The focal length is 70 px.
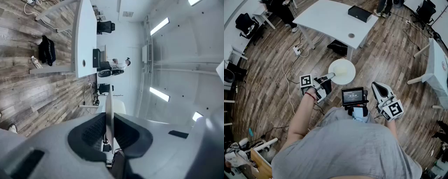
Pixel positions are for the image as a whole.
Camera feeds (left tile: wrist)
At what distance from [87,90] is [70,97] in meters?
1.070

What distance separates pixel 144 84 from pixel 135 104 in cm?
142.3

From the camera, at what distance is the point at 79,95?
1.879 meters

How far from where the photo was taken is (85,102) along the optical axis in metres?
2.305

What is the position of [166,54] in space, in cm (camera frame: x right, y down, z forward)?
(227.0, -134.5, 199.4)

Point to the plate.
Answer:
[109,110]

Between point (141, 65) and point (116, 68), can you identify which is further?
point (141, 65)

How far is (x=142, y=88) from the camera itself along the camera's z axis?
3.350 metres

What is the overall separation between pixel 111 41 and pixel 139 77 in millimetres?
2619

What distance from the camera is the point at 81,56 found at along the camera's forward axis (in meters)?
0.433

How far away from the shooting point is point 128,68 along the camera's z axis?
351.4cm

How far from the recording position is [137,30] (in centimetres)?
276.3

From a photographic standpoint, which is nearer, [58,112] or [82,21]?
[82,21]

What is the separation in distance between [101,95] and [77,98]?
2.025m

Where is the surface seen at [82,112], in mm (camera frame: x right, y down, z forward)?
(-979, 788, 2076)

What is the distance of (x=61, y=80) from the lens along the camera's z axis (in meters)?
1.078

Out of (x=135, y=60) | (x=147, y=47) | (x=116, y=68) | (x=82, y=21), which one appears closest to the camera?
(x=82, y=21)

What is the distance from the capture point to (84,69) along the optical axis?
1.656 feet
